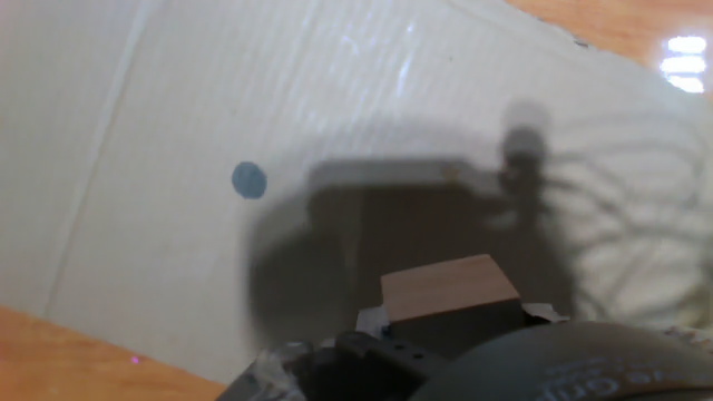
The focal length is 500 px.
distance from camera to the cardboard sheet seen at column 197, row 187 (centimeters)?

30.5 centimetres

